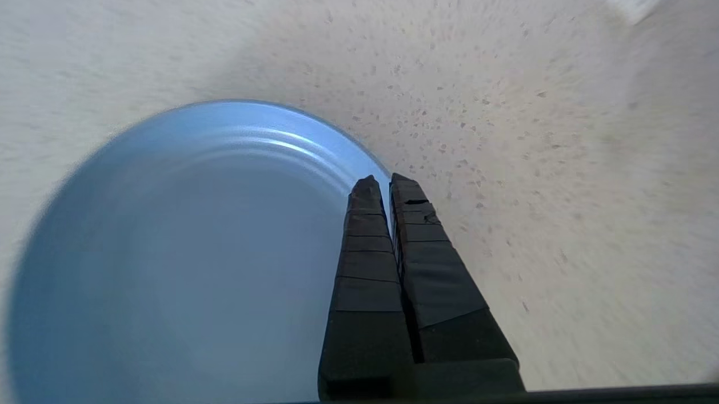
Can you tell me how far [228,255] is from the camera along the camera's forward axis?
0.649 ft

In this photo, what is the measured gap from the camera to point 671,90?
0.676ft

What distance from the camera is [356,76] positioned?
0.22m

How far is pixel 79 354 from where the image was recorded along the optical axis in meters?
0.18

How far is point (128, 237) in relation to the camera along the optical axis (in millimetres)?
198

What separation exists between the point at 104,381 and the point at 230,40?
20.3 cm

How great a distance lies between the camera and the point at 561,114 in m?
0.21

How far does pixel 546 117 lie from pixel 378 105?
95 mm

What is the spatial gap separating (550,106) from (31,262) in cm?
28.5

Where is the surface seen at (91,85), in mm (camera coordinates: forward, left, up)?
(235, 172, 75)

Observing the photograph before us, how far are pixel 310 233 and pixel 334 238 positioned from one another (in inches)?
0.53

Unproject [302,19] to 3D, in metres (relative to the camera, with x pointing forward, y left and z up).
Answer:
(0.230, 0.036, 0.113)

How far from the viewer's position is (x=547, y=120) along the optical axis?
0.21 m

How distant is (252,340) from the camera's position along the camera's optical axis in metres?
0.19

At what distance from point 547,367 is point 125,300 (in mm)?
219

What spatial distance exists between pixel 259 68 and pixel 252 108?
0.04 meters

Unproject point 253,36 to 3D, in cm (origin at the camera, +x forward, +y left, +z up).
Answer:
(23.0, 6.6, 10.3)

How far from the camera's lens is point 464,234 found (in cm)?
19.9
